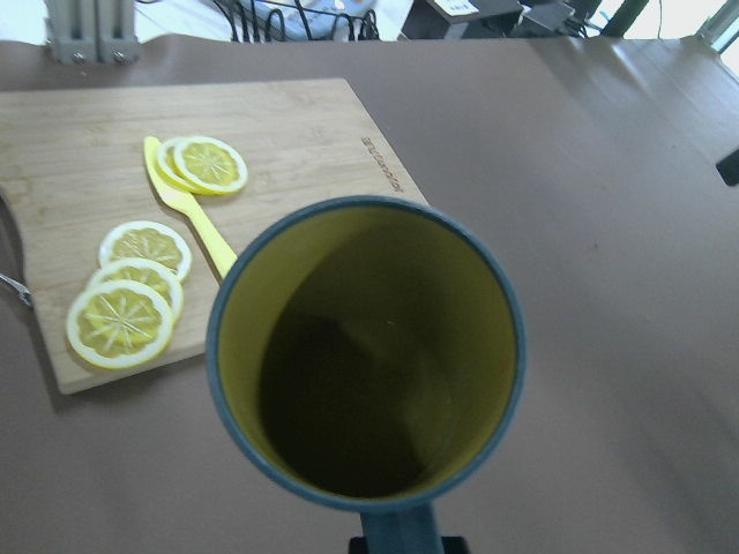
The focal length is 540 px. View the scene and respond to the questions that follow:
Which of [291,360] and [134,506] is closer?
[291,360]

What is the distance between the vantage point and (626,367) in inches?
19.94

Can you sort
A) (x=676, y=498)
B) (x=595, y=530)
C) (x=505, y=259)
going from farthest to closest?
1. (x=505, y=259)
2. (x=676, y=498)
3. (x=595, y=530)

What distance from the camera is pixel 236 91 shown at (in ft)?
1.619

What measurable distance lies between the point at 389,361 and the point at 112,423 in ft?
0.729

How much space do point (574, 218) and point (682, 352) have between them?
7.09 inches

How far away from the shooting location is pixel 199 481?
31.8 cm

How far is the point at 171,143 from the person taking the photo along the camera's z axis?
1.376 feet

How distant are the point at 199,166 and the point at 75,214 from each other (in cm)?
9.4

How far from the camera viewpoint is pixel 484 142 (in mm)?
629

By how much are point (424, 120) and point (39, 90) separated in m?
0.373

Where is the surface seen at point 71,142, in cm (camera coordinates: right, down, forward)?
(-22.1, -10.2, 39.6)

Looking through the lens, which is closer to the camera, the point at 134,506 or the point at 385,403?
the point at 385,403

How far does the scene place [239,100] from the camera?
488mm

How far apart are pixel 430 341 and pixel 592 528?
0.320m

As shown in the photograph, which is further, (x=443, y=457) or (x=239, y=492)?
(x=239, y=492)

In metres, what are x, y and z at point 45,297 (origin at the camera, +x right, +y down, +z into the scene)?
(-0.198, 0.010, 0.327)

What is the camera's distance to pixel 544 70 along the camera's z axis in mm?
784

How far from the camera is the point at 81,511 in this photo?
0.948 ft

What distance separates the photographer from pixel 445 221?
0.122 meters

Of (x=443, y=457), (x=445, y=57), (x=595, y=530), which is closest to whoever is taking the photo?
(x=443, y=457)

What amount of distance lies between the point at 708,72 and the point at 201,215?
3.559 ft

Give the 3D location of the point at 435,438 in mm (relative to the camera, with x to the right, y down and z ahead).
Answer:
(19, 47, 159)
